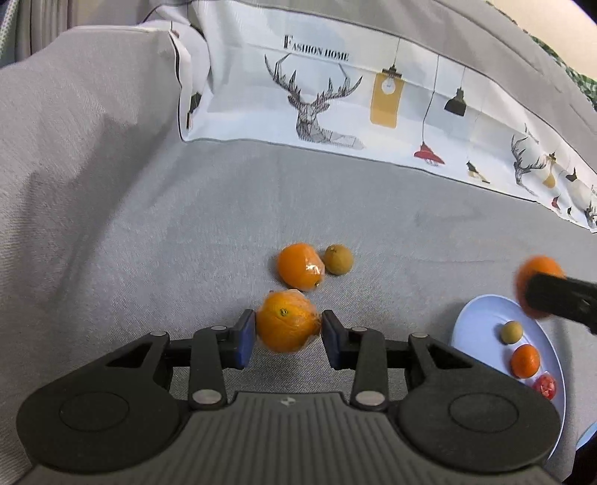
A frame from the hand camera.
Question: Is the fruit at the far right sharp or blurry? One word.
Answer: Blurry

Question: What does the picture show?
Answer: A black gripper holds an orange fruit over a grey cloth, with more small fruits nearby and on a pale blue plate.

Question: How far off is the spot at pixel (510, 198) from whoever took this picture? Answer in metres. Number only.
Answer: 0.491

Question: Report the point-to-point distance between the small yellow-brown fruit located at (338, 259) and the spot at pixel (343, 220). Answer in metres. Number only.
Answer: 0.083

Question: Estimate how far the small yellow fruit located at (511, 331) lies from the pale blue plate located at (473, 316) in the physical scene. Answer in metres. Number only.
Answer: 0.056

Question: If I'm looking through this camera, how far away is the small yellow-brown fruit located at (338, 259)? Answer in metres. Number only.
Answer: 0.243

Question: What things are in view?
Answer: A black gripper, orange and yellow-brown fruits, a small red fruit, a pale blue plate, and a grey cloth with a printed white border are in view.

